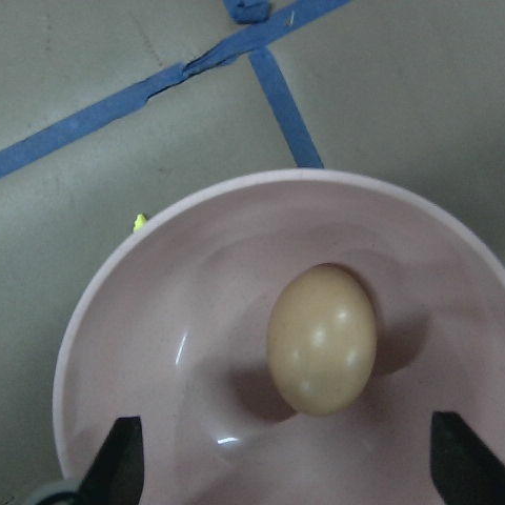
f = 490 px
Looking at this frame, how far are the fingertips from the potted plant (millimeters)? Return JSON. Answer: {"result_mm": null}
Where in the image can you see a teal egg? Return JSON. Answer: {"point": null}
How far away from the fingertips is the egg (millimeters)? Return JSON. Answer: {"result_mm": 34}
